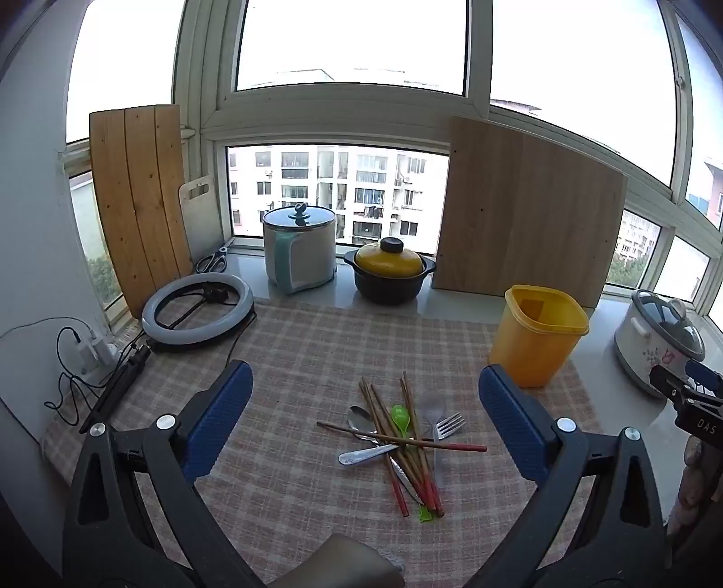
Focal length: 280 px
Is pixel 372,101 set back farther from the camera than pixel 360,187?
no

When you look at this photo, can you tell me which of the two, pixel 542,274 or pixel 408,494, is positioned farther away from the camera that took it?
pixel 542,274

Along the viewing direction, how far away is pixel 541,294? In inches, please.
16.3 in

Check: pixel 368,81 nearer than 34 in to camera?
yes

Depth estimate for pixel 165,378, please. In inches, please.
14.0 in

